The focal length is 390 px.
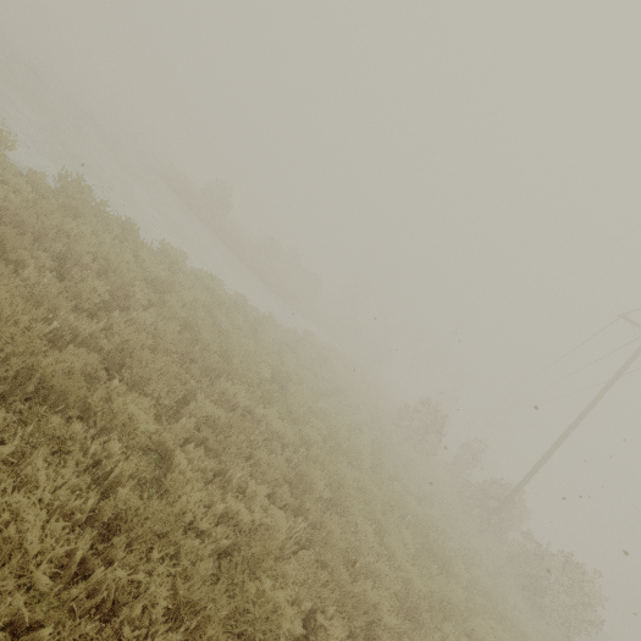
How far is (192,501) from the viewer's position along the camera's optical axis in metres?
3.99

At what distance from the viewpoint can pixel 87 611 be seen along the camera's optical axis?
2900 millimetres

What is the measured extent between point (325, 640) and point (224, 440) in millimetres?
2753

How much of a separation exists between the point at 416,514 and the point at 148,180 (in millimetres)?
20600

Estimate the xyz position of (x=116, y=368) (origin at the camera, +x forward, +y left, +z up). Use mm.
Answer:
(5453, 2968, -694)

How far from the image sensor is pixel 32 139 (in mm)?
10799

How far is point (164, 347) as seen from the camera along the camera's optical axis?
21.0ft

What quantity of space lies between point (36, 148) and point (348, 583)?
13.0 meters

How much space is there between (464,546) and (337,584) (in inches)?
376

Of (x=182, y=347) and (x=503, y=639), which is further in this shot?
(x=503, y=639)

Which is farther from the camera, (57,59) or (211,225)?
(57,59)

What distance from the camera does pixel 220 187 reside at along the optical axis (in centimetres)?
3008

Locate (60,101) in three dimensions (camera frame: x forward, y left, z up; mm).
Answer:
(17706, 12201, 10203)

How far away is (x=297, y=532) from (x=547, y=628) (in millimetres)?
13454

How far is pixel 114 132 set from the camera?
24153mm

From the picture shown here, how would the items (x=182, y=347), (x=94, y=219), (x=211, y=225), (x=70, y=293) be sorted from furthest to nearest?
(x=211, y=225) > (x=94, y=219) > (x=182, y=347) > (x=70, y=293)

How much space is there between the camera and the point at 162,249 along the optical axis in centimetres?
1081

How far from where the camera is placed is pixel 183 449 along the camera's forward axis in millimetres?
5042

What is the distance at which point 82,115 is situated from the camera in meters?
19.6

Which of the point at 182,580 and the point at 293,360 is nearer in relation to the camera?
the point at 182,580

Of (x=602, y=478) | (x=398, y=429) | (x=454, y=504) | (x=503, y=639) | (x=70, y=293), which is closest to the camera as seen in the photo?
(x=70, y=293)
